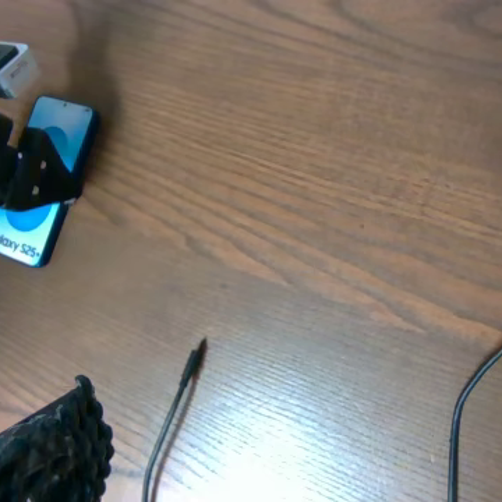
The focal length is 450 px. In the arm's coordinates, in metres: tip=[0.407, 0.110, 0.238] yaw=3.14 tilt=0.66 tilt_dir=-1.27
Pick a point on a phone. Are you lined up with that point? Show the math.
Phone: at (23, 230)
Where the gripper would land if lowered vertically: (391, 362)
Error right in the image ~ -0.329 m
Error up in the image ~ 0.110 m
Image right, in the arm's axes = (cos(yaw), sin(yaw)) = (cos(3.14), sin(3.14)) = (-1.000, 0.002)
Image up, in the arm's axes = (-sin(yaw), cos(yaw)) = (-0.002, -1.000)
Move = error right * image right + error up * image up = -0.329 * (-1.000, 0.002) + 0.110 * (-0.002, -1.000) = (0.329, -0.111) m
Target = tip + move = (0.407, 0.110) + (0.329, -0.111) = (0.736, -0.001) m
Distance to move = sqrt(0.329**2 + (-0.111)**2) = 0.347 m
Lined up (within 0.02 m)? 0.347 >= 0.02, so no
